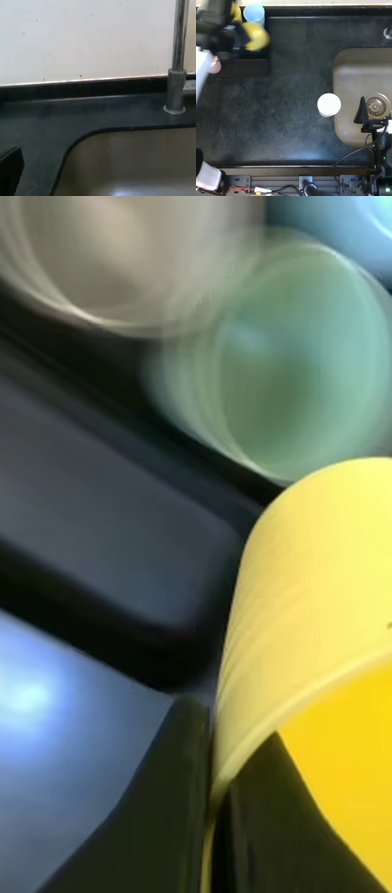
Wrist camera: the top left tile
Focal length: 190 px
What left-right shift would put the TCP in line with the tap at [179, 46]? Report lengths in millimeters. 120 mm right, roughly.
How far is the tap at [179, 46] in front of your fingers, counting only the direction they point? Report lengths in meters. About 0.297 m along the axis.
